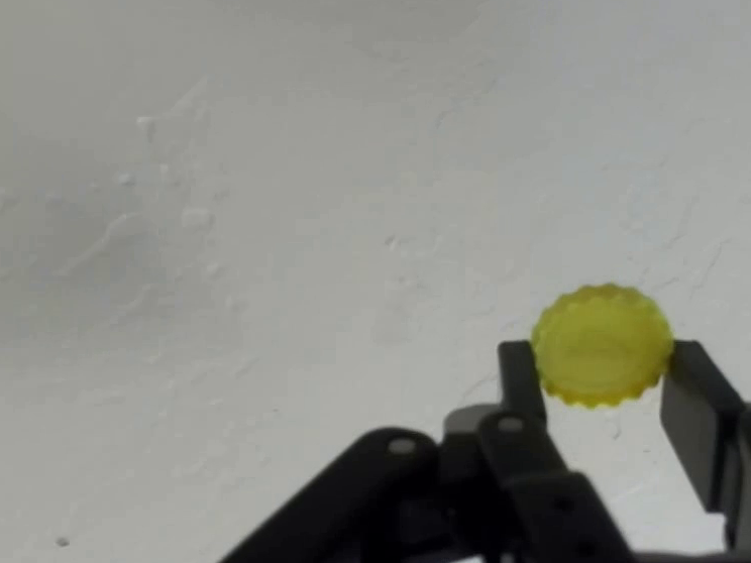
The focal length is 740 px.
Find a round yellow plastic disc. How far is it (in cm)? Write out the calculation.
Pixel: (602, 333)
Endpoints: (584, 287), (620, 401)
Size in the image = √((620 − 584)² + (401 − 287)²) = 120 px
Real size ≈ 2.8 cm
Distance from the camera = focal length × real size ÷ size in the image = 740 × 2.8 ÷ 120 = 17.3 cm
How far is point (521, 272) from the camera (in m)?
0.275
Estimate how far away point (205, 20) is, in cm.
21.0
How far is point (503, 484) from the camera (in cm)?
10.6
